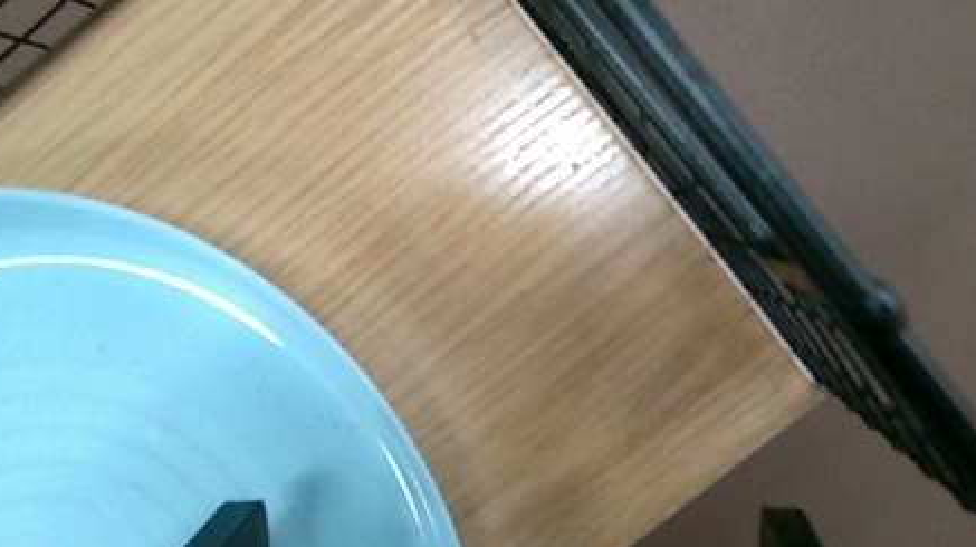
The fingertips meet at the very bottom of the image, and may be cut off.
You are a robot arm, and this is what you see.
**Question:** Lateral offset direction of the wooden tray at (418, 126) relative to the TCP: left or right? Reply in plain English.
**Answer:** Measured against the claw, the wooden tray at (418, 126) lies left.

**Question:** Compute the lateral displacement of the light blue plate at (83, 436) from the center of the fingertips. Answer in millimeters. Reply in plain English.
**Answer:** The lateral shift required before the jaws line up with the light blue plate at (83, 436) is 89 mm left.

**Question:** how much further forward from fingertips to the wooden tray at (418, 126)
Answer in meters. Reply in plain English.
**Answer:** Along the tool axis, the wooden tray at (418, 126) sits beyond the tool tip by 0.02 m.

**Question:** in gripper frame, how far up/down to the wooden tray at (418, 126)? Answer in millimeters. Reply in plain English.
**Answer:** For the arm to point straight at the wooden tray at (418, 126), its up/down shift in the gripper frame is 76 mm up.

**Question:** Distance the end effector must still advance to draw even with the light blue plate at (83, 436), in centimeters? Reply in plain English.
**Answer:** The fingertips would draw even with the light blue plate at (83, 436) after a forward move of 1 cm.

